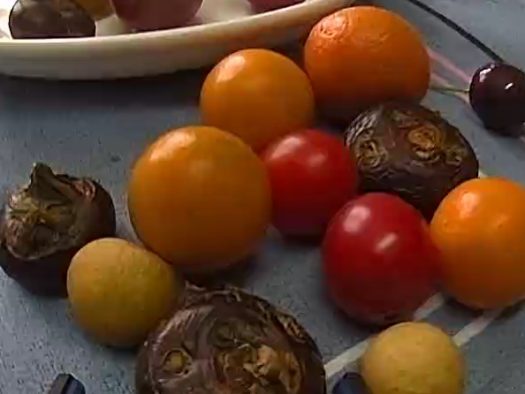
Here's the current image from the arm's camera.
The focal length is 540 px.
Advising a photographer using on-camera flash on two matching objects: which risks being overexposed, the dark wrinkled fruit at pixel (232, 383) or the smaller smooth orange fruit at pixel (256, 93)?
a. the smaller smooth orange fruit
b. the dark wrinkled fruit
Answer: b
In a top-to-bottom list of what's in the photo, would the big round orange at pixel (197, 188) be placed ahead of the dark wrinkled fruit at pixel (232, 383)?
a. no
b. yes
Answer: b
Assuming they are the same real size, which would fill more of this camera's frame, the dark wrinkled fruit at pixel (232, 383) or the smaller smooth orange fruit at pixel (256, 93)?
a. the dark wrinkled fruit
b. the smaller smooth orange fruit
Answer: a
